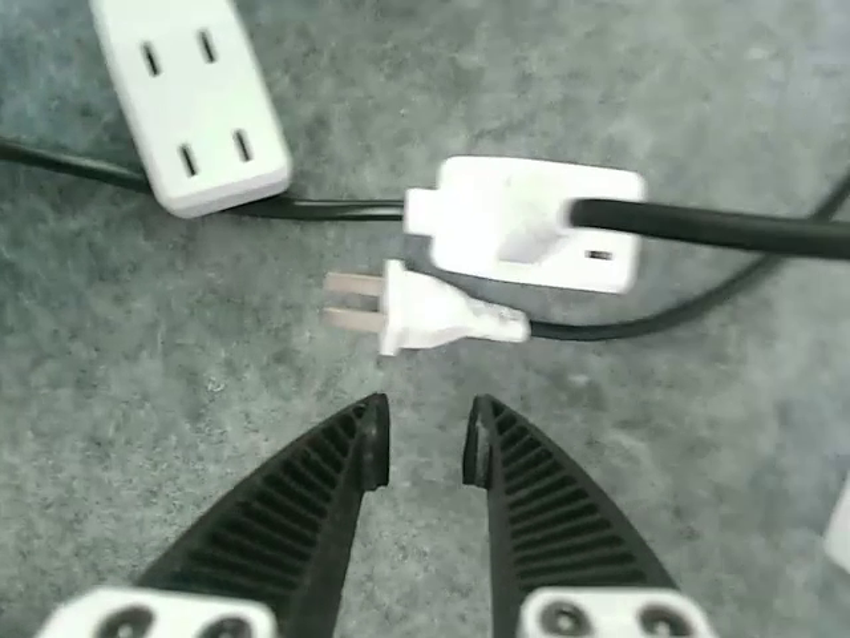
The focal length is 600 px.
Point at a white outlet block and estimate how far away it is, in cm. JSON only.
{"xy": [201, 100], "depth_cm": 12.9}
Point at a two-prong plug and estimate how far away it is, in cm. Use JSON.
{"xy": [432, 315], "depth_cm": 14.7}
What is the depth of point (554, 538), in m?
0.091
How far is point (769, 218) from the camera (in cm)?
8.1
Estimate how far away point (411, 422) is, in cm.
16.8
